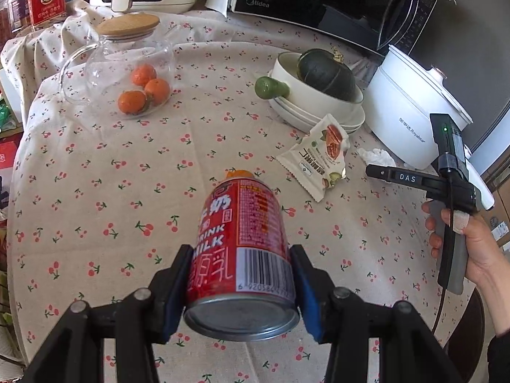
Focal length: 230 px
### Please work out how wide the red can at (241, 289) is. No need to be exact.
roughly 0.04 m

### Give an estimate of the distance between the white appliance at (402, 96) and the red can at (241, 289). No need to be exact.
roughly 0.41 m

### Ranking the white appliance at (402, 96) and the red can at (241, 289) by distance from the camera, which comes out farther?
the white appliance

